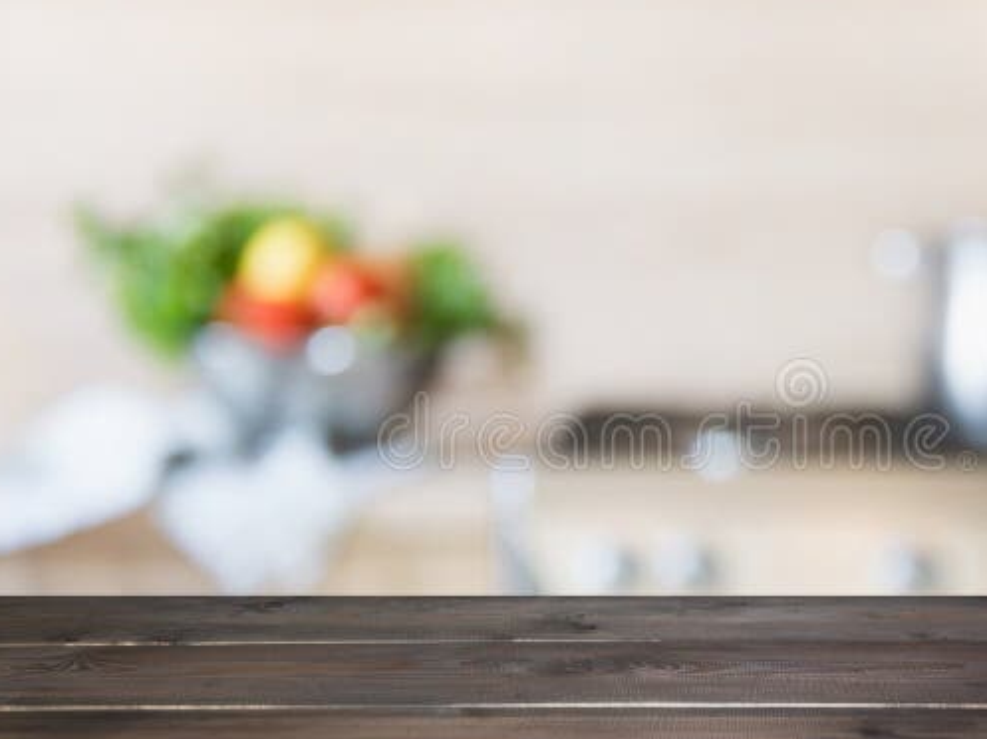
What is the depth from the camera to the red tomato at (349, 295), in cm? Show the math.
Edges: (307, 295), (392, 295)
True span across the view ≈ 9.3 cm
Apparent span = 392 − 307 = 85 px
Focal length ≈ 1570 px
Depth = focal length × true span / apparent span = 1570 × 9.3 / 85 = 171.8 cm
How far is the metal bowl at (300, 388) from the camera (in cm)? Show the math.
Edges: (189, 358), (439, 370)
True span across the view ≈ 26.6 cm
Apparent span = √((439 − 189)² + (370 − 358)²) = 250 px
Depth = focal length × true span / apparent span = 1570 × 26.6 / 250 = 167.0 cm
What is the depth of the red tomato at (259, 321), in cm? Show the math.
Edges: (218, 306), (313, 328)
True span across the view ≈ 10.6 cm
Apparent span = √((313 − 218)² + (328 − 306)²) = 98 px
Depth = focal length × true span / apparent span = 1570 × 10.6 / 98 = 169.8 cm
